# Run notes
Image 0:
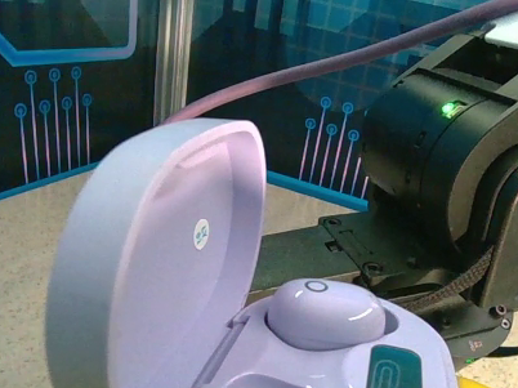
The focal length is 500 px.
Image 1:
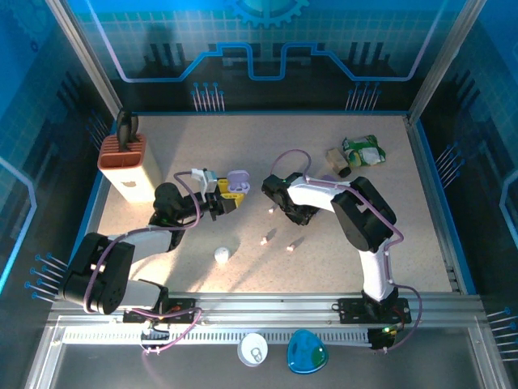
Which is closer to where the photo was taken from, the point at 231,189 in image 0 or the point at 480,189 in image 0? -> The point at 231,189 in image 0 is nearer the lens.
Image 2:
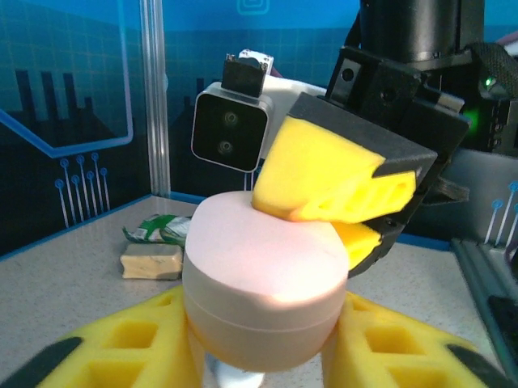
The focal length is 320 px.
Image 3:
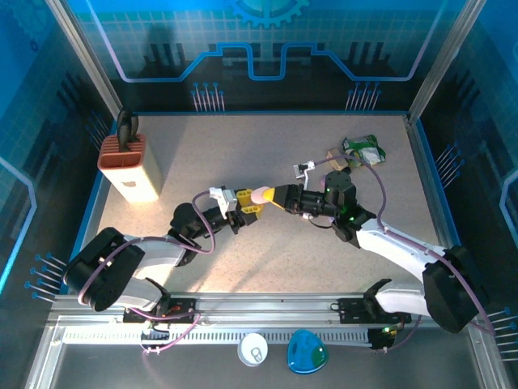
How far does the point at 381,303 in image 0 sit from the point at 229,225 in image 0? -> Roughly 1.3 in.
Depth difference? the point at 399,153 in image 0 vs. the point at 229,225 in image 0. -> Around 3.5 in, I think.
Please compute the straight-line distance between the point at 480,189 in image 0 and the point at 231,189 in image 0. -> Around 3.9 in, point to point.
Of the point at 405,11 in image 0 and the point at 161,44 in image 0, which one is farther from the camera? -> It would be the point at 161,44 in image 0.
